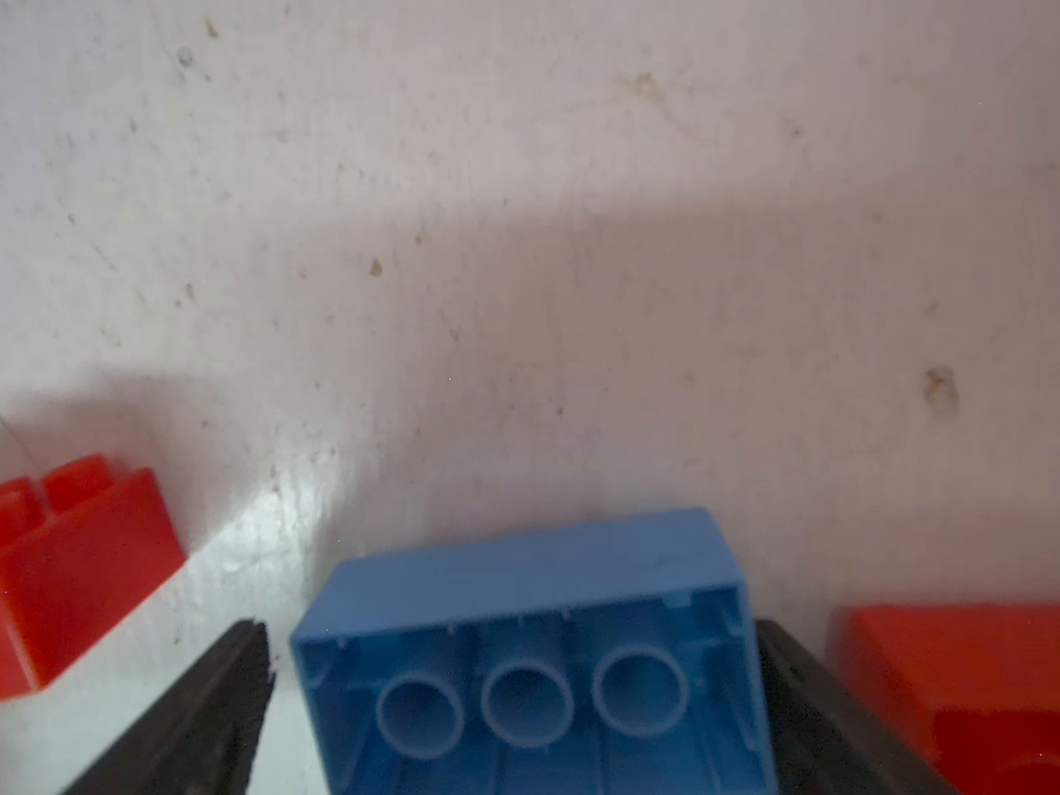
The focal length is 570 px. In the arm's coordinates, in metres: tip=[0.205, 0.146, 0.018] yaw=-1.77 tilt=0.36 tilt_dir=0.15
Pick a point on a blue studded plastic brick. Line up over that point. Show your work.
Blue studded plastic brick: pixel (617, 674)
Spot straight below the gripper: (491, 651)
Error right in the picture ≈ 0.019 m
Error up in the picture ≈ 0.005 m, after correcting for the viewing angle (in raw pixels, the point is below the landing spot)
Picture right, in the arm's axes = (cos(yaw), sin(yaw)) = (cos(-1.77), sin(-1.77)) = (-0.198, -0.980)
Picture up, in the arm's axes = (-sin(yaw), cos(yaw)) = (0.980, -0.198)
Move = error right × picture right + error up × picture up = 0.019 × (-0.198, -0.980) + 0.005 × (0.980, -0.198) = (0.001, -0.020) m
Goal = tip + move = (0.205, 0.146) + (0.001, -0.020) = (0.206, 0.126) m
Length of the move = √(0.001² + (-0.020)²) = 0.02002 m
Already lined up (within 0.02 m)? 0.02002 ≥ 0.02, so no
